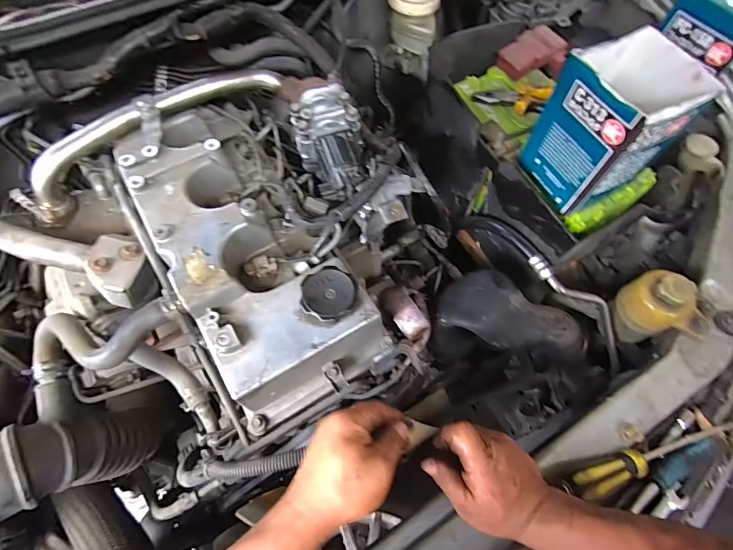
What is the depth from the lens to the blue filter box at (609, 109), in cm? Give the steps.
Opposite edges: (526, 172), (679, 46)
True span across the line of sight ≈ 23.6 cm
Span in the image = sqrt((679 - 526)^2 + (172 - 46)^2) = 198 px
Focal length ≈ 400 px
Distance = focal length * true span / span in the image = 400 * 23.6 / 198 = 47.7 cm
